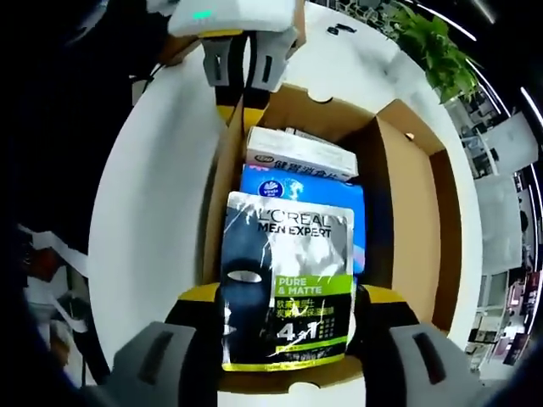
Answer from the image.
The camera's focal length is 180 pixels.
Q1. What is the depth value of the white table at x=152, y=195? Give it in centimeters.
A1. 17.8 centimeters

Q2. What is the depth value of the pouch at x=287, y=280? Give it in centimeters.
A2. 13.9 centimeters

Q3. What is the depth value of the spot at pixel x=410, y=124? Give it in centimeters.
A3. 18.2 centimeters

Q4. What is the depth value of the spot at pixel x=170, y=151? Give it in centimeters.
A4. 19.5 centimeters

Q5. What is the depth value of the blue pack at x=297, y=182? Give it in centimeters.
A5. 17.2 centimeters

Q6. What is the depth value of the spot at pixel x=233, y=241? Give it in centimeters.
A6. 13.6 centimeters

